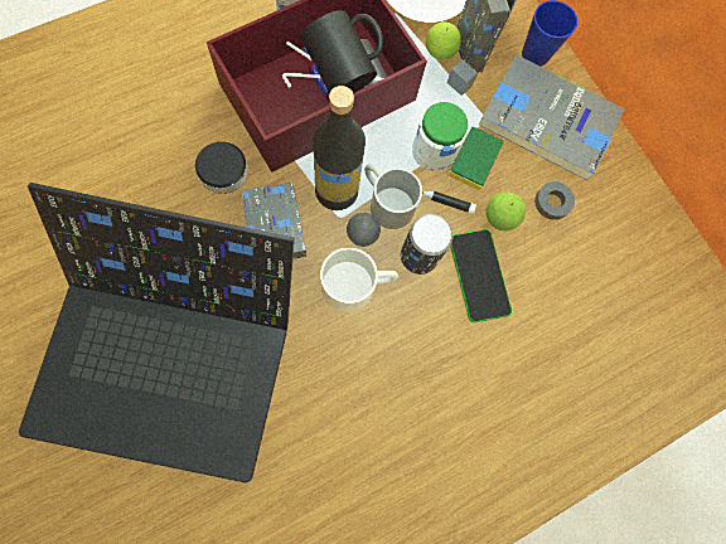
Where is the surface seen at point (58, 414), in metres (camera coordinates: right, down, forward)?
(-0.459, 0.216, 0.878)

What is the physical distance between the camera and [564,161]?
3.388 feet

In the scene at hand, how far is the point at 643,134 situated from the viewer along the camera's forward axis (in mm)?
1228

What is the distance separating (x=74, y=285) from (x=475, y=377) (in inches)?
25.97

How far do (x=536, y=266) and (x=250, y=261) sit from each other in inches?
19.45

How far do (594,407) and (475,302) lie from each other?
0.25m

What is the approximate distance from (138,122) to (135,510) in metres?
0.64

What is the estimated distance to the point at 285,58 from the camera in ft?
3.50

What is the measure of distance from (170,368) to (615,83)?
1058mm

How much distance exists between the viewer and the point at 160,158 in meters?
1.00

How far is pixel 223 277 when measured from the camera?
847mm

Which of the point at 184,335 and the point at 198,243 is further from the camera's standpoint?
the point at 184,335

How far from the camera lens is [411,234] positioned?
34.30 inches

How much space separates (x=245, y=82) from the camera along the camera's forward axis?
1.05 meters

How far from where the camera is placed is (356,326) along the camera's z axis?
3.124 feet

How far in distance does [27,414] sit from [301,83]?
2.320 ft

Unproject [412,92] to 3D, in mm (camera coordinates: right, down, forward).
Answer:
(89, -320, 1028)

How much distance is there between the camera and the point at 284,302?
873 millimetres

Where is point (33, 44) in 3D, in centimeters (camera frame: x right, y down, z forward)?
(-59.6, -41.2, 104.5)
